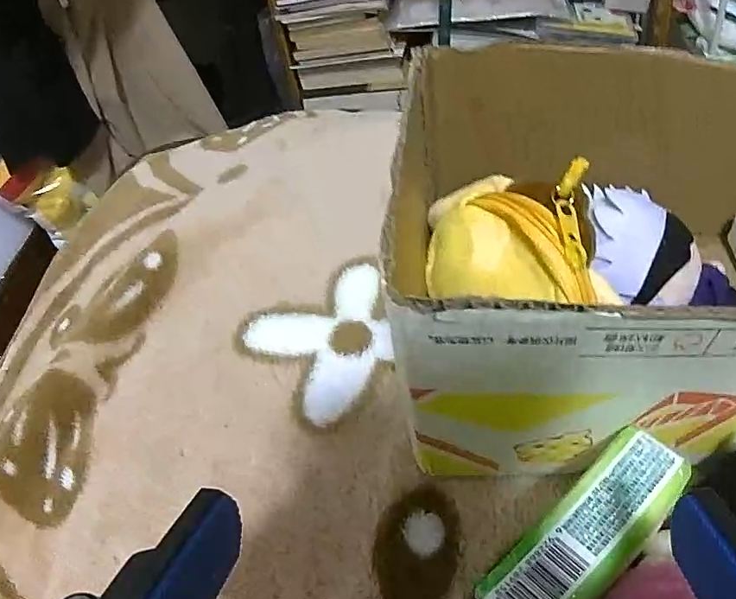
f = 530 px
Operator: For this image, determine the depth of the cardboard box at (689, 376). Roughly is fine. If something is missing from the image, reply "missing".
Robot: about 13 cm
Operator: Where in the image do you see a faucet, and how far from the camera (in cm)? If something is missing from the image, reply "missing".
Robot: missing
